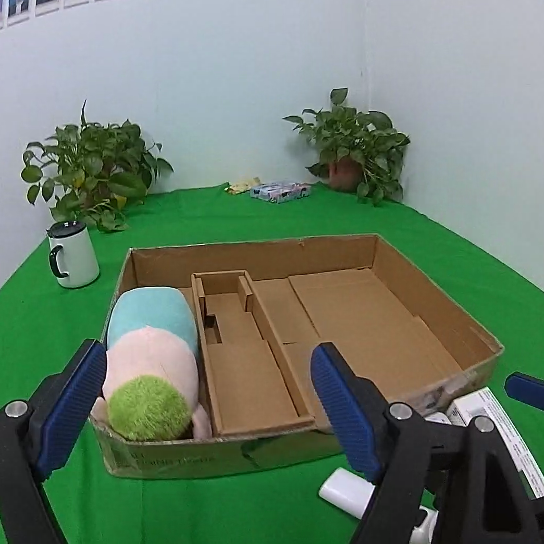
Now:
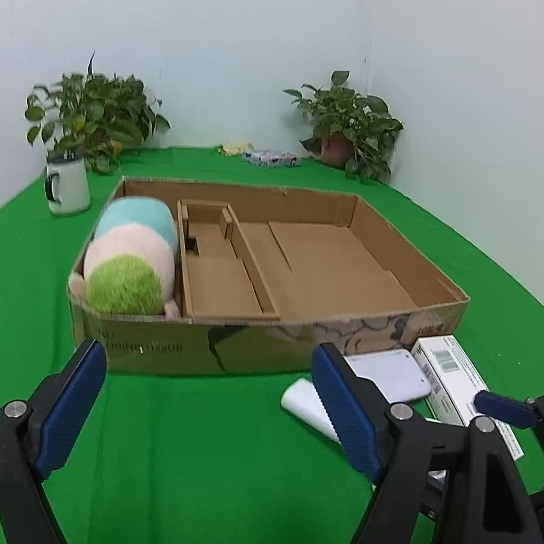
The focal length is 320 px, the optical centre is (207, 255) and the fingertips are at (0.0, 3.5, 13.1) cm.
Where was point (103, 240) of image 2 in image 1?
[119, 350]
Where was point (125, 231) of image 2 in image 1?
[140, 338]
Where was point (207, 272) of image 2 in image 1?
[232, 364]
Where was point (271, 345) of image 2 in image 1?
[306, 443]
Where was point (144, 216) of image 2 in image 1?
[158, 314]
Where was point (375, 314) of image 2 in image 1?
[415, 393]
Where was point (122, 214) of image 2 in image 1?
[134, 313]
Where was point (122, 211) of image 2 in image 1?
[134, 308]
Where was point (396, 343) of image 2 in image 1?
[431, 409]
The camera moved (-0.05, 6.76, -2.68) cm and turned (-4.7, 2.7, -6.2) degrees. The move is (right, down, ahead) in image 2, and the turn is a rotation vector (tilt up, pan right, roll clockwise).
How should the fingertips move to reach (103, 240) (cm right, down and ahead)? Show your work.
Same point in image 1: (119, 350)
Lens distortion: too large to triangulate
Depth: about 28.9 cm
Right of the camera: about -9.7 cm
Down from the camera: about -1.4 cm
From the fingertips = (right, down, depth) - fingertips = (-9.7, -1.4, 28.9) - (0.0, 3.5, 13.1) = (-9.7, -4.9, 15.8) cm
Would closing now pinch that exact spot? no
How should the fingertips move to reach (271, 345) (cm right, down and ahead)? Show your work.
Same point in image 1: (306, 443)
Lens distortion: too large to triangulate
Depth: about 26.6 cm
Right of the camera: about 5.5 cm
Down from the camera: about 7.8 cm
From the fingertips = (right, down, depth) - fingertips = (5.5, 7.8, 26.6) - (0.0, 3.5, 13.1) = (5.5, 4.3, 13.5) cm
Would closing now pinch that exact spot? no
